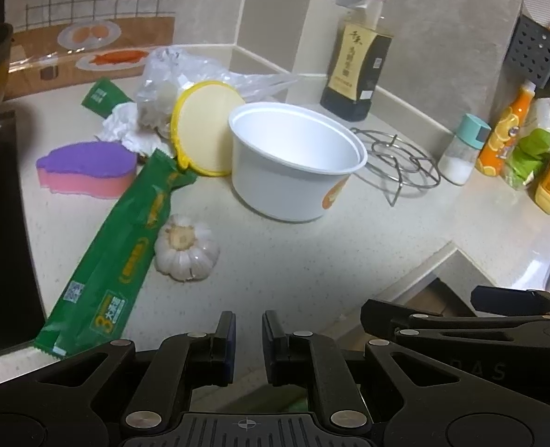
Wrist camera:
**I want to know how far the yellow lid @ [207, 127] is from the camera. Answer in a sentence.**
That's 37.8 cm.

**For this image, determine the depth of the long green wrapper @ [114, 260]. Tell me briefly.**
Roughly 25.7 cm.

**Depth estimate for the surface at [91, 401], please. Tell me briefly.**
5.8 cm from the camera.

**Nearer to camera: the purple-pink sponge @ [86, 170], or the small green packet @ [103, 96]? Answer in a sentence.**
The closer one is the purple-pink sponge.

**For this image, determine the depth of the surface at [91, 172]. Answer in a sentence.**
It's roughly 31.1 cm from the lens.

